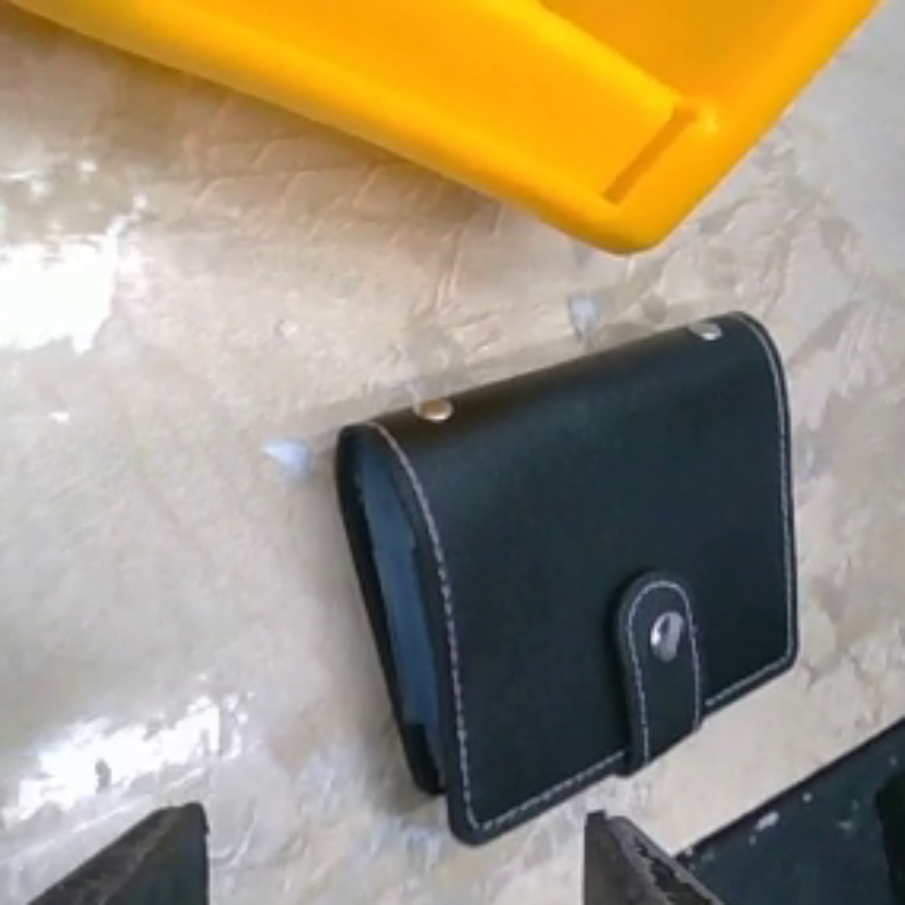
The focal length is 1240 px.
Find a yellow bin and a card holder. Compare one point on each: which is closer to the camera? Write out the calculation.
Yellow bin: at (576, 39), depth ≈ 18.3 cm
Card holder: at (569, 531), depth ≈ 22.5 cm
Comparison: 18.3 < 22.5
Closer to the camera: yellow bin
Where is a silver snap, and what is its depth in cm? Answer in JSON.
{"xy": [668, 630], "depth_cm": 24.1}
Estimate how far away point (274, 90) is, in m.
0.17
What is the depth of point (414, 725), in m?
0.23
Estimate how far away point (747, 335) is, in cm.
25.7
